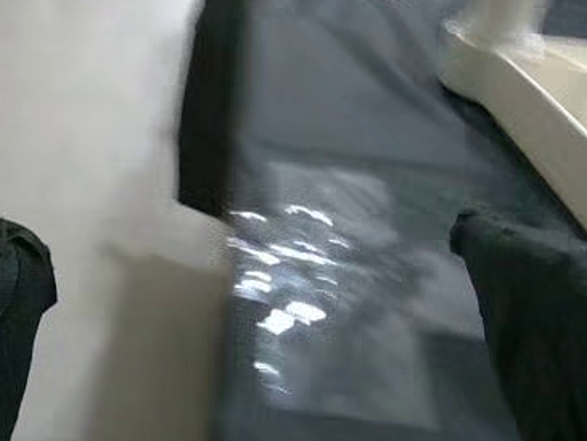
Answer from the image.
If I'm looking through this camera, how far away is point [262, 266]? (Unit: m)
around 0.288 m
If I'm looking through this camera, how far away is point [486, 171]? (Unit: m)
around 0.399 m
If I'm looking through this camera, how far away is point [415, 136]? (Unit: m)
around 0.418 m
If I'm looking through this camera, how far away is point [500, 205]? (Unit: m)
around 0.372 m
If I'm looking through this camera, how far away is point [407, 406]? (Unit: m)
around 0.243 m
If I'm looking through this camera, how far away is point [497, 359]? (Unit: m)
around 0.096 m
